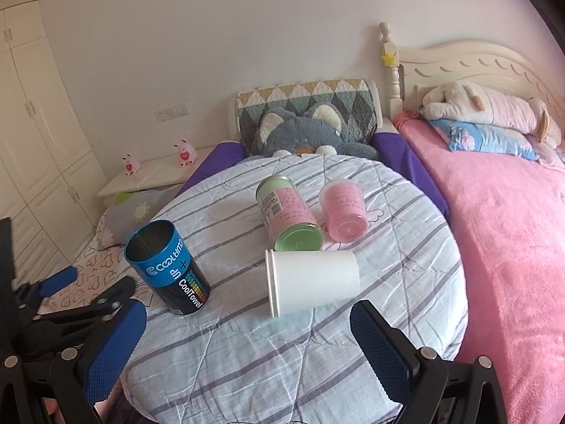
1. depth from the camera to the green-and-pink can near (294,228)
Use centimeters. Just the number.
27.9
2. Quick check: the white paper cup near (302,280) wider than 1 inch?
Yes
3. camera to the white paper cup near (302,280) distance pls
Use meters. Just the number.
0.222
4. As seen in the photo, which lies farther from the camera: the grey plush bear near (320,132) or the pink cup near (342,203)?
grey plush bear
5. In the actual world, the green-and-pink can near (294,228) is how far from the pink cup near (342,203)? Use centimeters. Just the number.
7.8
